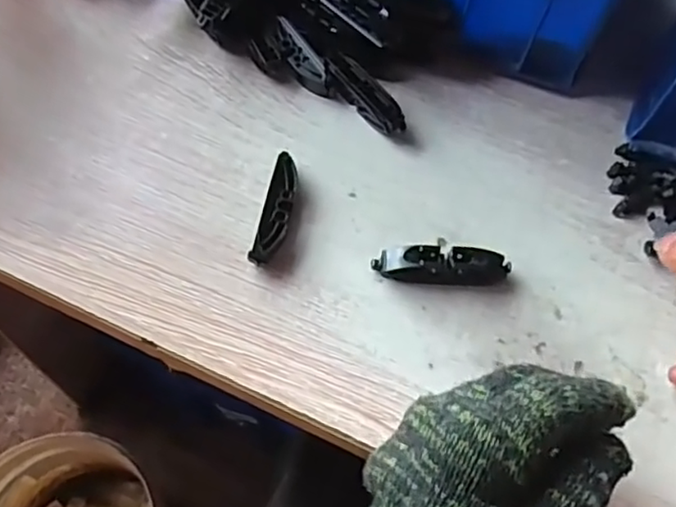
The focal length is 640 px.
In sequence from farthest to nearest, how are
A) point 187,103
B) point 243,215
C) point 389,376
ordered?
point 187,103 > point 243,215 > point 389,376

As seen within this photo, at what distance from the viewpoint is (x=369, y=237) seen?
0.407 m

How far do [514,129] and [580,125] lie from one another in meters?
0.048

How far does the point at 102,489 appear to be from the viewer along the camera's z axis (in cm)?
97.3

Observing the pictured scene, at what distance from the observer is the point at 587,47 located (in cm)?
44.0

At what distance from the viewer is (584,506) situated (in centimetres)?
27.5

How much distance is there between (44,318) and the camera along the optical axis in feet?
2.733

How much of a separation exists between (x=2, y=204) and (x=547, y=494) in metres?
0.360

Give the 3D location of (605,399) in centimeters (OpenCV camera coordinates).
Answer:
(11.7, 6.4, 28.4)

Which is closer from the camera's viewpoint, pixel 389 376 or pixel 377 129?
pixel 389 376

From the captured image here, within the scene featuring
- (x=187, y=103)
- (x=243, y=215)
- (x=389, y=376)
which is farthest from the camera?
(x=187, y=103)

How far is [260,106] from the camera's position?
454 mm

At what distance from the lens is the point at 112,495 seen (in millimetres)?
972

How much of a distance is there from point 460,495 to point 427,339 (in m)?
0.124

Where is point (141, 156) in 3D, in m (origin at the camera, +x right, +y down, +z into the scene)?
(-0.133, -0.066, 0.426)

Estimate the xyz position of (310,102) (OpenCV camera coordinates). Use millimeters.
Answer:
(-20, -108, 457)

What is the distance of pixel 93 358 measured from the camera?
3.087 feet

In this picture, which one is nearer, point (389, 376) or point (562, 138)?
point (389, 376)

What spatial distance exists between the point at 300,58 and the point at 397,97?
0.246 ft

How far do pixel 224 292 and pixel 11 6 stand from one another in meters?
0.317

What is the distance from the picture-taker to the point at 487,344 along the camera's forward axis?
38.3cm

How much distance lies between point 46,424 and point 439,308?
3.028ft

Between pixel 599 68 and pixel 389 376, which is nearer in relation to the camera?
pixel 389 376
